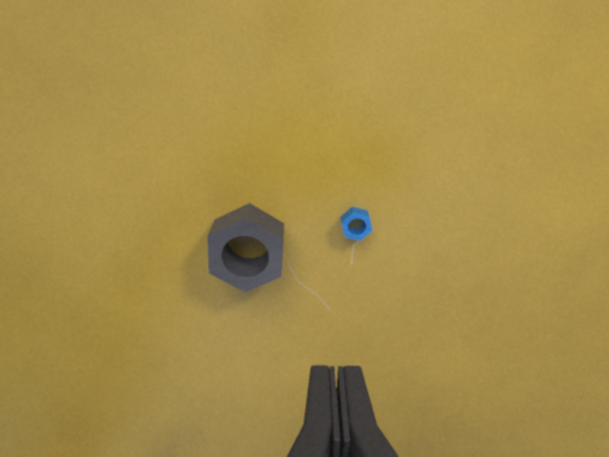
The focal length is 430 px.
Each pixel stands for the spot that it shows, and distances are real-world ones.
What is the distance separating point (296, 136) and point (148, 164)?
0.212ft

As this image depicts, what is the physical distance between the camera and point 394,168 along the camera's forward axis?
0.612 ft

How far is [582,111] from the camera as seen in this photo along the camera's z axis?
17.7 cm

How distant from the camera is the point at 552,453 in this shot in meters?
0.271

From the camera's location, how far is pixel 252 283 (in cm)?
19.2

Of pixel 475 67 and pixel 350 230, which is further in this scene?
pixel 350 230

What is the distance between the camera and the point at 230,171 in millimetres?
186

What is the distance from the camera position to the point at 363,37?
0.163m

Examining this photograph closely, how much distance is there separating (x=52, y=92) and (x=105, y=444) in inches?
8.22

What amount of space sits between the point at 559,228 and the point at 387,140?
0.094 metres

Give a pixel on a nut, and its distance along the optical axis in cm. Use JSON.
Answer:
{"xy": [239, 265], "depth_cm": 19.8}

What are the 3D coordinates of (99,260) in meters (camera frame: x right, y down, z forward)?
(-0.098, 0.015, 0.205)

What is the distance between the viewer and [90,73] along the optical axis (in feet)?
0.551

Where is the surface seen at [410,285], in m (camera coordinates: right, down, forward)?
(0.053, 0.028, 0.213)

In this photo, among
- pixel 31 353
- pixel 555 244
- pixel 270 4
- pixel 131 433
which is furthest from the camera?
pixel 131 433

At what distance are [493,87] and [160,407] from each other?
0.785 ft

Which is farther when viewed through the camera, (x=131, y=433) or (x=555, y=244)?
(x=131, y=433)

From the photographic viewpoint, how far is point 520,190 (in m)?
0.192
